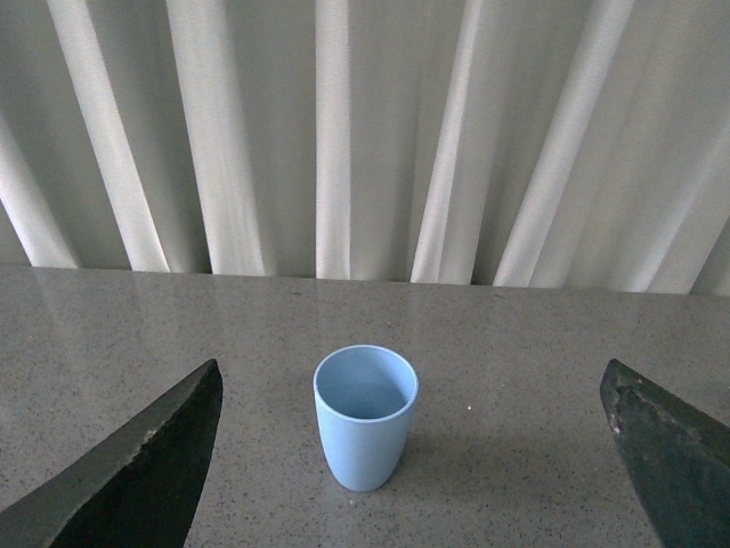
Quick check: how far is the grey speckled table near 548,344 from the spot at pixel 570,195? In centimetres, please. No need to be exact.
Somewhere around 19 centimetres.
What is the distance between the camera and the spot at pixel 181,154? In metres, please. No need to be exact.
Approximately 0.58 metres.
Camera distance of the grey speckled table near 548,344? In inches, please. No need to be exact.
Looks like 21 inches.
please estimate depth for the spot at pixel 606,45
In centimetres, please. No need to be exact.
Approximately 45 centimetres.
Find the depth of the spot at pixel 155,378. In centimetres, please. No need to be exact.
48 centimetres from the camera.
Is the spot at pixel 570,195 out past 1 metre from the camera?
Nope.
